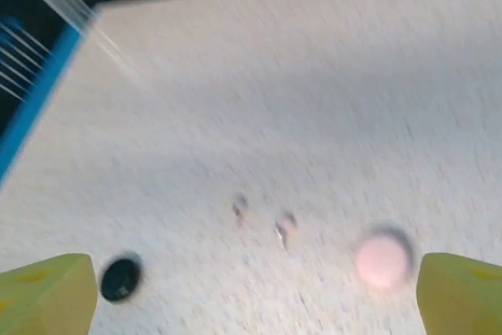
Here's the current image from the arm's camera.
Input: If this photo were mirrored side-to-side, on which side of centre would the round black case seen at (121, 279) be: left or right?
Output: Right.
Input: Is the claim 'the round black case seen at (121, 279) is not on the right side of the photo' correct?
Output: Yes.
